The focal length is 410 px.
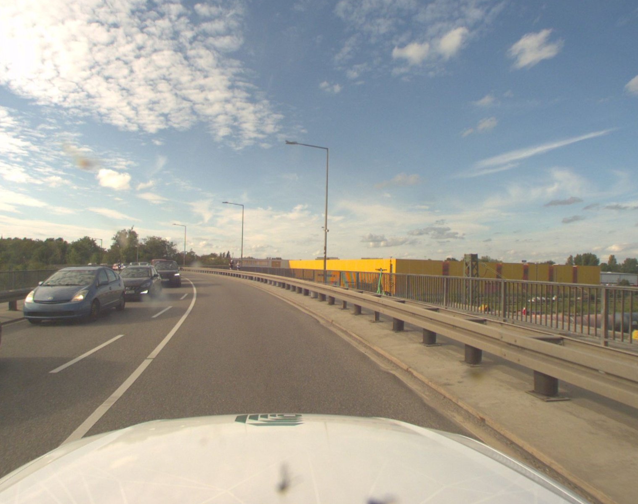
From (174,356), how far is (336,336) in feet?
10.7

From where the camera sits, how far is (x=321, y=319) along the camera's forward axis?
1053 cm

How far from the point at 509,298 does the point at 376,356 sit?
4293 mm

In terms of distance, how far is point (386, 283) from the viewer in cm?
1623

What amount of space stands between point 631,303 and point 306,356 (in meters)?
4.87

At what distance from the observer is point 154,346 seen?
706 cm

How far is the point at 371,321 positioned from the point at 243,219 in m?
41.7

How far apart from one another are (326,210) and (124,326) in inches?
687

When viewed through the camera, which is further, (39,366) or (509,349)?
(39,366)

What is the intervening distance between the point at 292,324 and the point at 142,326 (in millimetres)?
3635

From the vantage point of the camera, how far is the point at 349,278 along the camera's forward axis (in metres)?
20.4

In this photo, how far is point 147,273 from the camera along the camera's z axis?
1792 centimetres

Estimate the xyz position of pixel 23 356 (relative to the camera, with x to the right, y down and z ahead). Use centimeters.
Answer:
(-491, 171, 613)

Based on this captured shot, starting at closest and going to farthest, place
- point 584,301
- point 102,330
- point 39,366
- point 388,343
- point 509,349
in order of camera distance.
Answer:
point 509,349 → point 39,366 → point 388,343 → point 584,301 → point 102,330

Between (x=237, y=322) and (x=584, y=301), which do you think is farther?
(x=237, y=322)

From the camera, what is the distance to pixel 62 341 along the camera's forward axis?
7.38m

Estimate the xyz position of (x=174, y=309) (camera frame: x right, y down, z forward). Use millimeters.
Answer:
(-4876, 1881, 13117)

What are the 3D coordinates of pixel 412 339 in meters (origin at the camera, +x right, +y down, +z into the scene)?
(1.59, 1.52, 7.46)

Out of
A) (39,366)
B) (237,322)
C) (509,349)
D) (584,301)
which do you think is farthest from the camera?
(237,322)

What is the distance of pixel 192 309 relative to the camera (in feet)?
42.5

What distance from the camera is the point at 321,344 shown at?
293 inches

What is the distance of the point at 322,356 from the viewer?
6.55m

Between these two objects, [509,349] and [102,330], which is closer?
[509,349]
